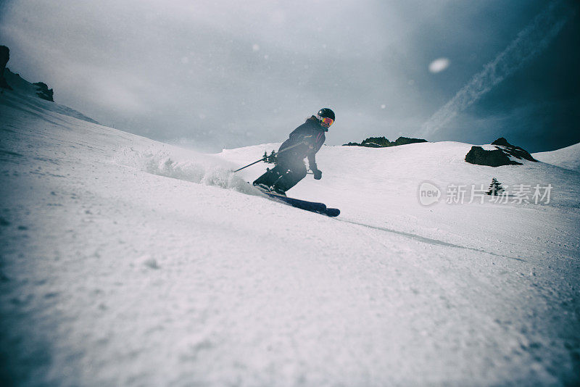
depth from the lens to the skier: 11.0 feet
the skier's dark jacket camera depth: 11.0 feet
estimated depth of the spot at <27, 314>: 3.1 feet
